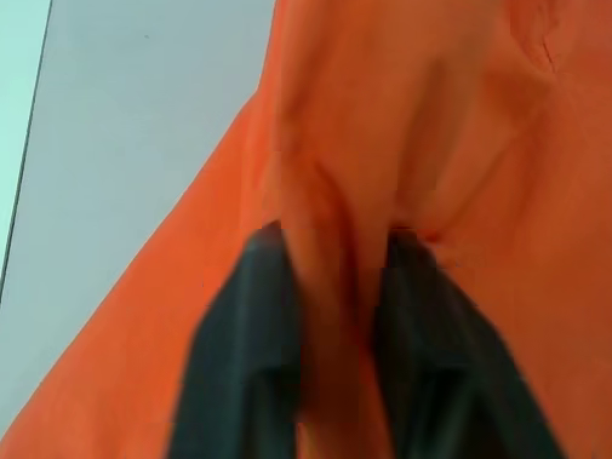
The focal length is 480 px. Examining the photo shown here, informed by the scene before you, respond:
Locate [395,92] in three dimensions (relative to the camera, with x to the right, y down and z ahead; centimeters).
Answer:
(1.3, -2.0, 7.0)

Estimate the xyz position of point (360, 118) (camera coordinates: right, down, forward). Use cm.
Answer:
(0.8, -1.7, 7.0)

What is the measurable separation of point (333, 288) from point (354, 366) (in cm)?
1.3

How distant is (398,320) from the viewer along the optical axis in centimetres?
6.7

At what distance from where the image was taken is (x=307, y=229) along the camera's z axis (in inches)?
2.77

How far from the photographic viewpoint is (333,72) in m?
0.071

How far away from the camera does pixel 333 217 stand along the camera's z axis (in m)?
0.071

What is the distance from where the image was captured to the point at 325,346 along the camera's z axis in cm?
7.3

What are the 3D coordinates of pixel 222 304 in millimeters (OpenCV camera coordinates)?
(-12, 10, 66)

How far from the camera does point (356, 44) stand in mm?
71

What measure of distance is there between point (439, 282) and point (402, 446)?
2.4cm

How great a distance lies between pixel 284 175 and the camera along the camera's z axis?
0.229 ft

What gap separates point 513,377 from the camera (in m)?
0.067

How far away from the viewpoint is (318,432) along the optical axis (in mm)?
75

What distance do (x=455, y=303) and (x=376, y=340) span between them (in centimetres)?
1.3

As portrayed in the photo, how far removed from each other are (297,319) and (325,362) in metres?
0.012

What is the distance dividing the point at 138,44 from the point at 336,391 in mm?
269
